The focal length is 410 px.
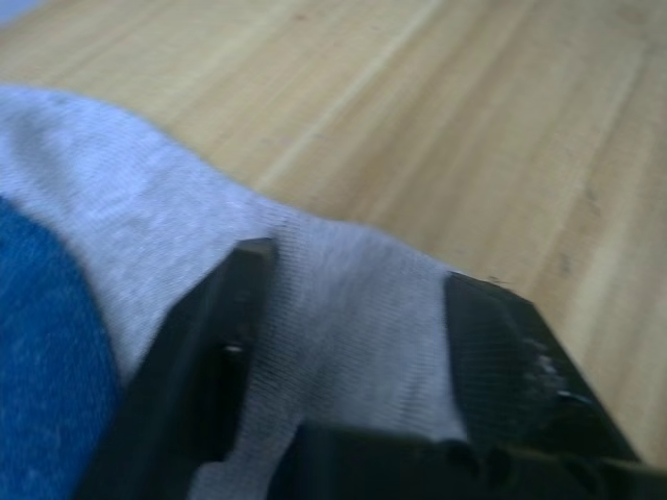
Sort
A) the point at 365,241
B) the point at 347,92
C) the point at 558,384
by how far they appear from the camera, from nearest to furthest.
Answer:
the point at 558,384 → the point at 365,241 → the point at 347,92

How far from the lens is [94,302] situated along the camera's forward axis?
0.312 feet

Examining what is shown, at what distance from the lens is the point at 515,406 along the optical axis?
70 mm

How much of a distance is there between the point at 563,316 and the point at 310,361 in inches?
3.21

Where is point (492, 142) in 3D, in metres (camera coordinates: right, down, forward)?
(0.060, -0.041, 0.154)

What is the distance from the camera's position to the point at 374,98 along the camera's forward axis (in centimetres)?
15.9

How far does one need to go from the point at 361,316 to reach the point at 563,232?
8.4cm

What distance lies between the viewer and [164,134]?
13.4cm

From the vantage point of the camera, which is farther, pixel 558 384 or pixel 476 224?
pixel 476 224

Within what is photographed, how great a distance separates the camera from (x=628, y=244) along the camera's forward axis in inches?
5.41

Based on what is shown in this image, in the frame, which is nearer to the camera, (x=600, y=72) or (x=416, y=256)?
(x=416, y=256)

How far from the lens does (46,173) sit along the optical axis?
112mm

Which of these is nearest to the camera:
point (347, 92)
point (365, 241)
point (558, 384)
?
point (558, 384)

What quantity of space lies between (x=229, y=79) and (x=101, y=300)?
0.326 feet

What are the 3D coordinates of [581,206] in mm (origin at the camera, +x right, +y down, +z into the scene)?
(87, -15, 143)

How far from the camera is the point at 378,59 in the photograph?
168 mm

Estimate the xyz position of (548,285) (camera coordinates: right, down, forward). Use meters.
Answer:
(0.067, 0.011, 0.128)

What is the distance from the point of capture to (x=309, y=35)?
0.170m

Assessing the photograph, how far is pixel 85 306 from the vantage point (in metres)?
0.092

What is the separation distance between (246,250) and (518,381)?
5.7 cm

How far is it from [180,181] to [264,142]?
3.7cm

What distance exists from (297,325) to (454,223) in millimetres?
67
